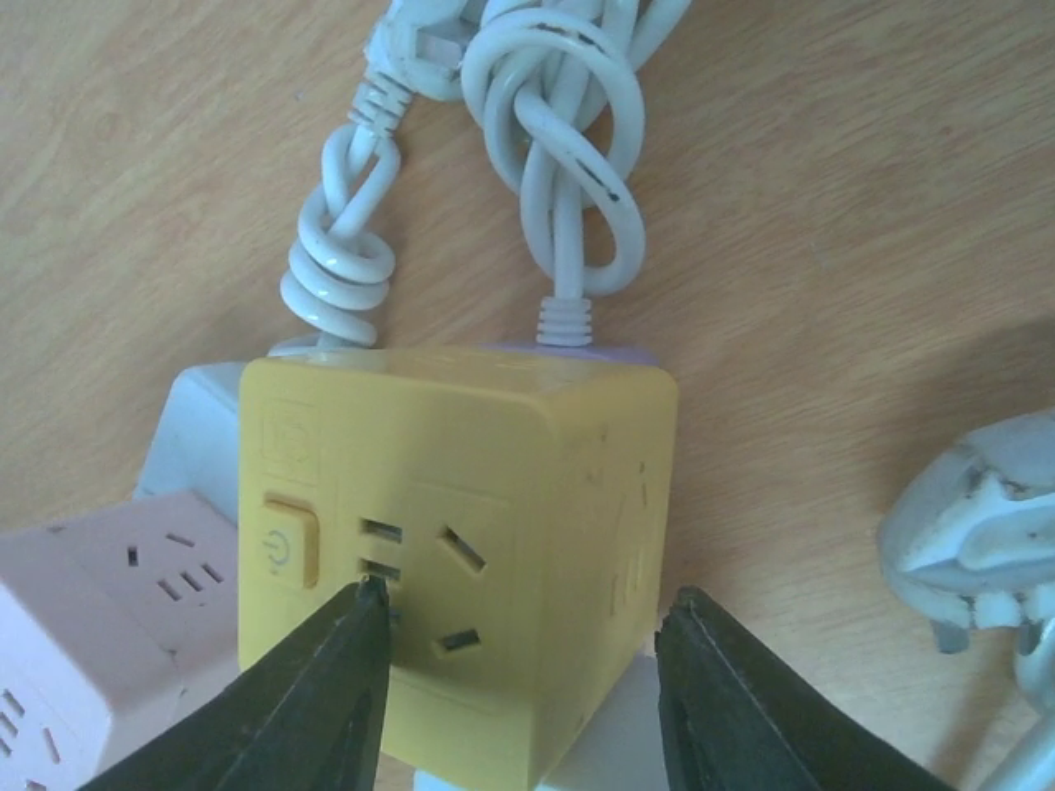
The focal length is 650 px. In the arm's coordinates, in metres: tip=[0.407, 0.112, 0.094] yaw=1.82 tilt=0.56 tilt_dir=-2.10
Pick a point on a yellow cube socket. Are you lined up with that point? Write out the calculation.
Yellow cube socket: at (480, 528)
Spot straight below the gripper: (526, 620)
Gap right in the picture: about -0.002 m
Gap up in the picture: about 0.016 m
Picture right, in the arm's axes = (cos(yaw), sin(yaw)) = (cos(1.82), sin(1.82)) = (-0.247, 0.969)
Picture up, in the arm's axes = (-sin(yaw), cos(yaw)) = (-0.969, -0.247)
Move = gap right * picture right + gap up * picture up = -0.002 * (-0.247, 0.969) + 0.016 * (-0.969, -0.247) = (-0.015, -0.006) m
New position = tip + move = (0.407, 0.112) + (-0.015, -0.006) = (0.392, 0.106) m
Distance to move = sqrt((-0.015)^2 + (-0.006)^2) = 0.016 m
Lined up (within 0.02 m)? 0.016 < 0.02, so yes
